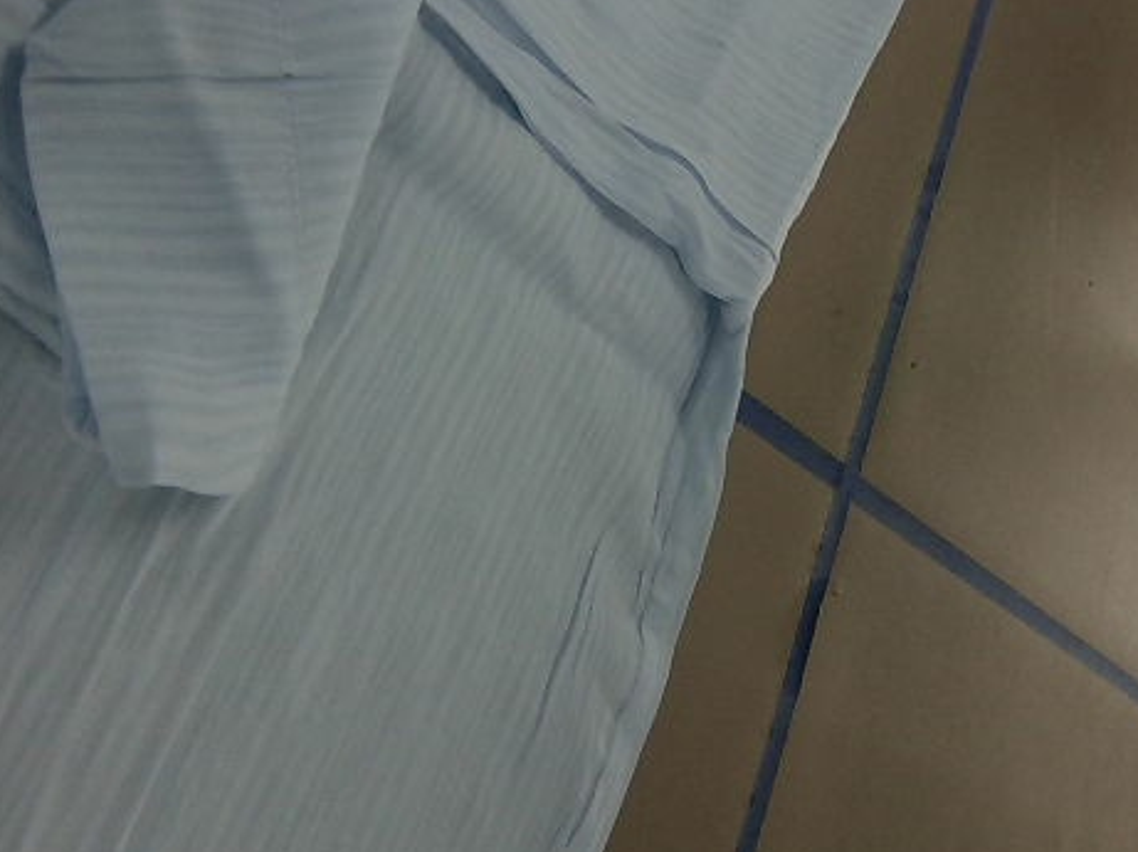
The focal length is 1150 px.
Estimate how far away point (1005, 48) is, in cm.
50.4
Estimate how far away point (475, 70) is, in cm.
28.8
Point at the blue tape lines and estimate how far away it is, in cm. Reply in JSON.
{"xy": [852, 470], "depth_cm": 41.7}
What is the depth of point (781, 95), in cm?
37.0
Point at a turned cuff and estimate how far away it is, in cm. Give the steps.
Position in the image: (211, 196)
Endpoints: (22, 129), (341, 236)
Apparent span = √((341 − 22)² + (236 − 129)²) = 336 px
Real span ≈ 6.7 cm
Distance = focal length × real span / apparent span = 1150 × 6.7 / 336 = 22.9 cm
